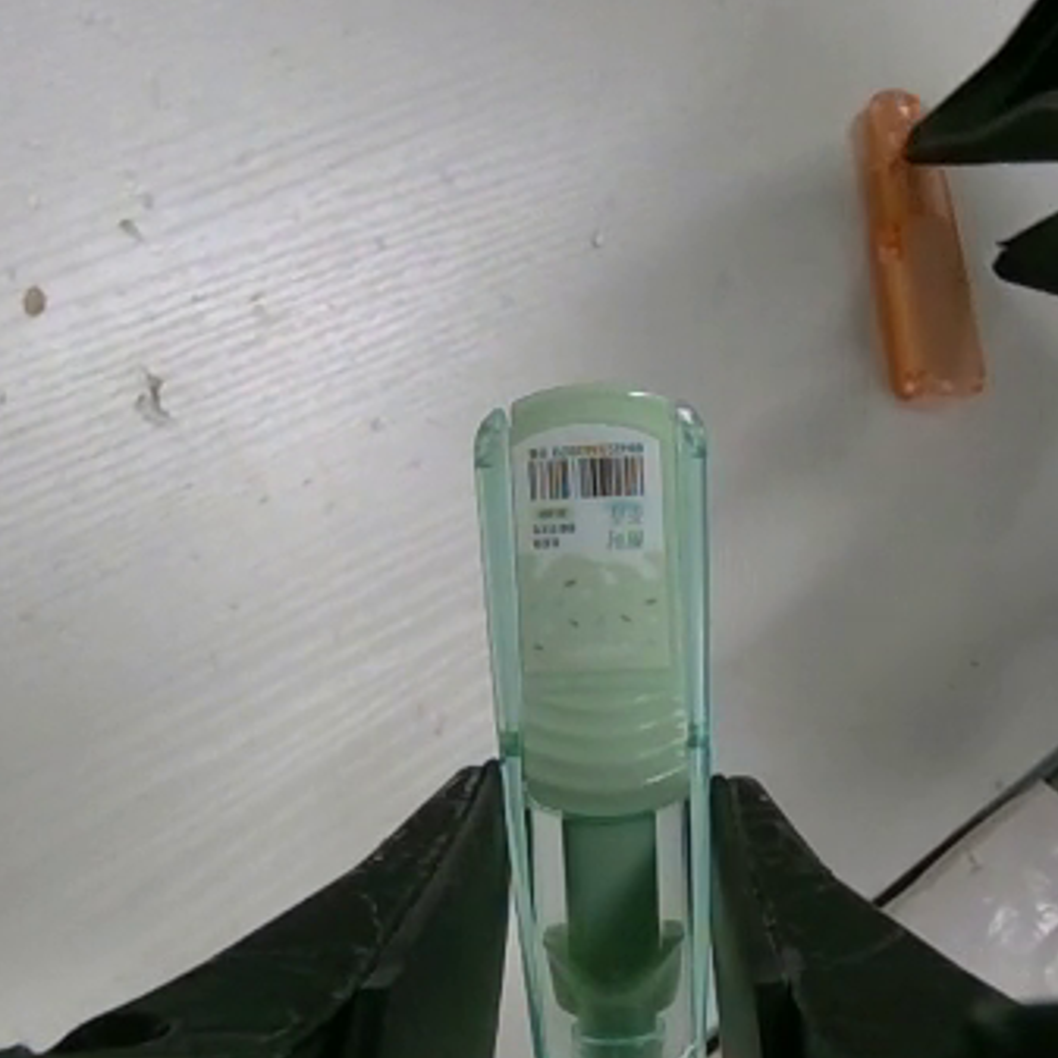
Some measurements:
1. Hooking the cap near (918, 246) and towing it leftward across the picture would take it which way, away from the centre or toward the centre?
Toward the centre
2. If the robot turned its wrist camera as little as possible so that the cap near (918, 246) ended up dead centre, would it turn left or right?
Right
